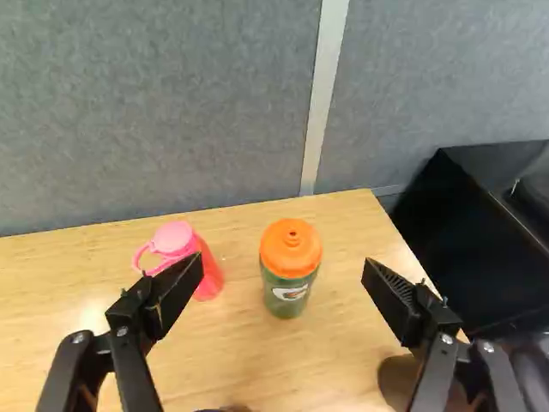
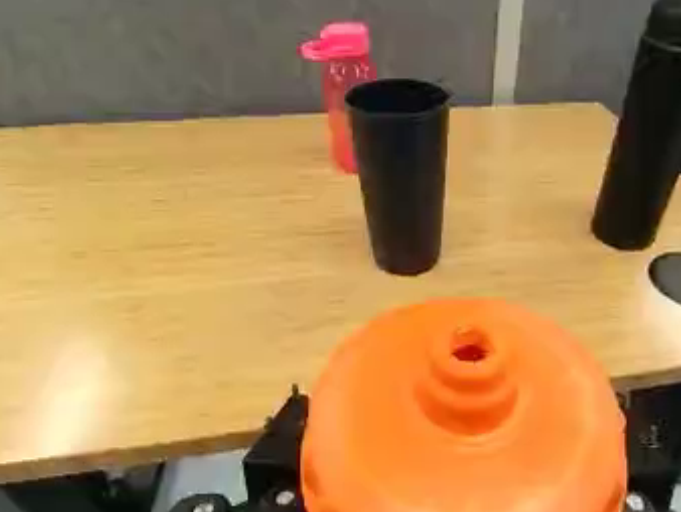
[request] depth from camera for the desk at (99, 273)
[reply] 54.8 centimetres
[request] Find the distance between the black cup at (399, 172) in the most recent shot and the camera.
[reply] 40.9 centimetres
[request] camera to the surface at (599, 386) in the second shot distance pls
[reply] 9.0 centimetres
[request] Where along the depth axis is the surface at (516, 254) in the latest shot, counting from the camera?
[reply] 49.2 centimetres
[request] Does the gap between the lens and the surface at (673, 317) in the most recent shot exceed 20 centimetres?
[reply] yes
